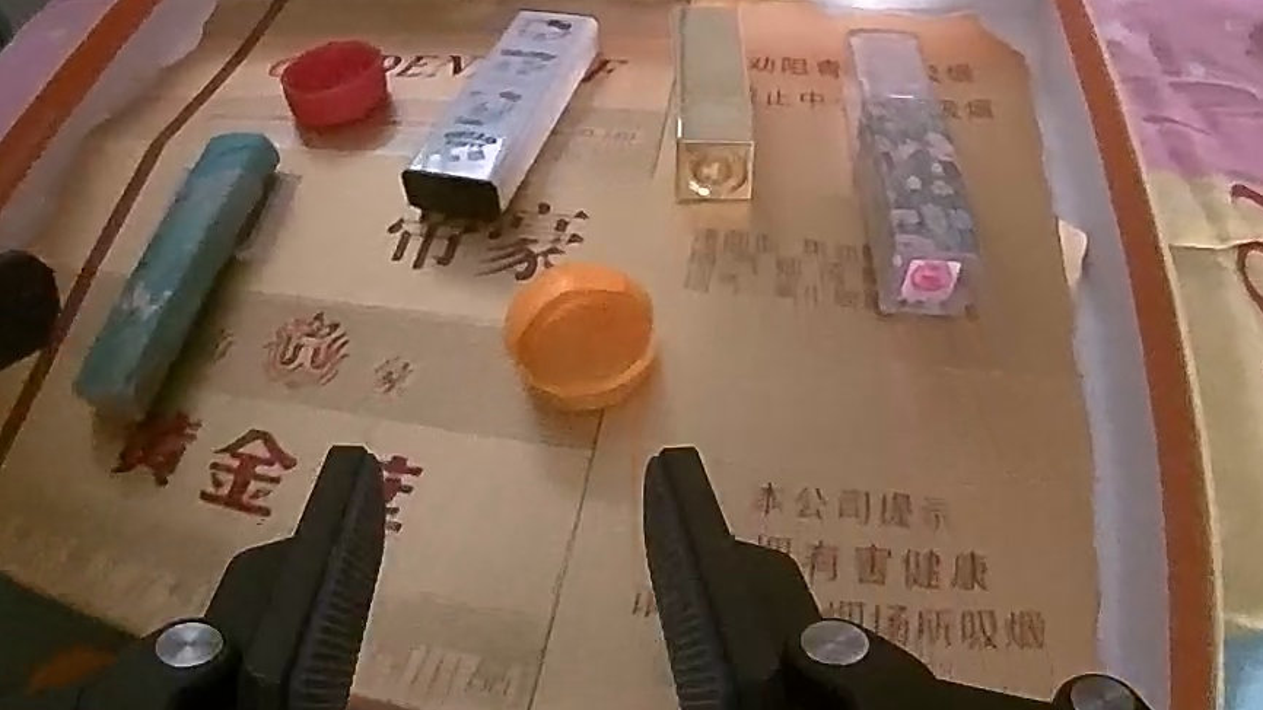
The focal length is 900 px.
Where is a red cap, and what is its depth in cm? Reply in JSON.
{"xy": [334, 83], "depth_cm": 24.9}
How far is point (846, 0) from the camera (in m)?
0.254
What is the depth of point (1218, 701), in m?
0.089
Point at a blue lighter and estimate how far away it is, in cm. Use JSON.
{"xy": [181, 270], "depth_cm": 20.7}
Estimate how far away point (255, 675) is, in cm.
7.3
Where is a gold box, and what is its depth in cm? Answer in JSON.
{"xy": [716, 124], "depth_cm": 20.2}
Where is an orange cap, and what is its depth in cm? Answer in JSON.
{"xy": [582, 336], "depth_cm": 17.9}
